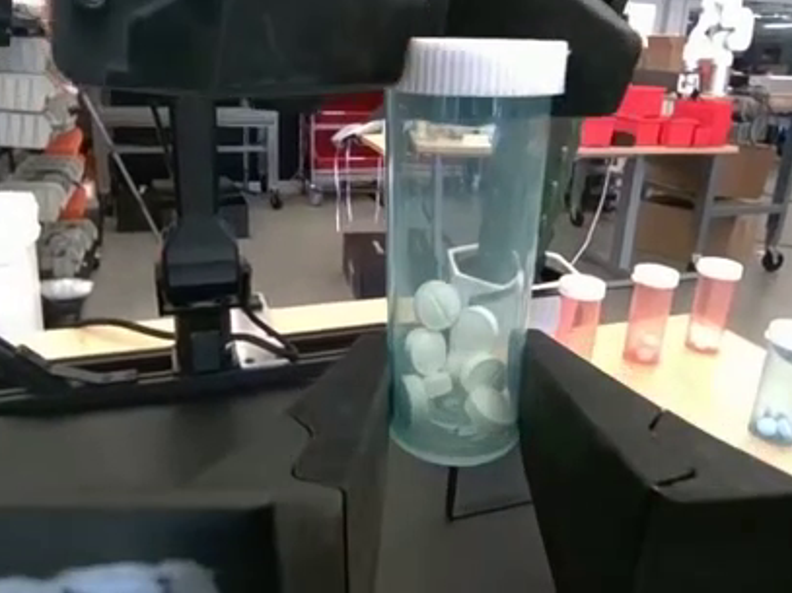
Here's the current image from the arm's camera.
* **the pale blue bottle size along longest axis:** 2.4 in
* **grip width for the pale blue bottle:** 0.9 in
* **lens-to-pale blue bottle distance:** 3.5 in
